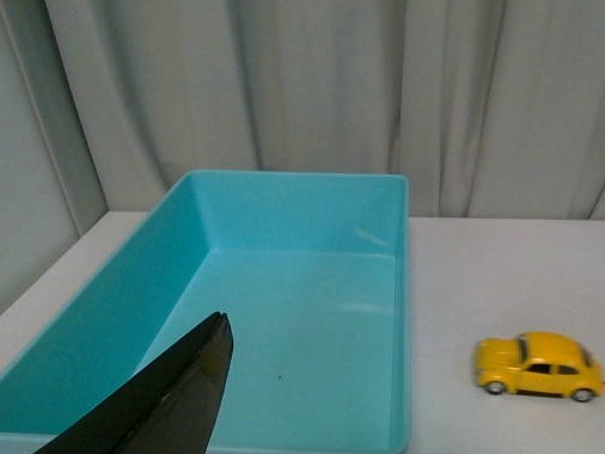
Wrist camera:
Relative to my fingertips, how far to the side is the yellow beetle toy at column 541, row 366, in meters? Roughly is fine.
0.12 right
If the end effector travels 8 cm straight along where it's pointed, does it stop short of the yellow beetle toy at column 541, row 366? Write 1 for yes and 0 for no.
1
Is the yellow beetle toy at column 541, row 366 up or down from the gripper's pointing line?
down
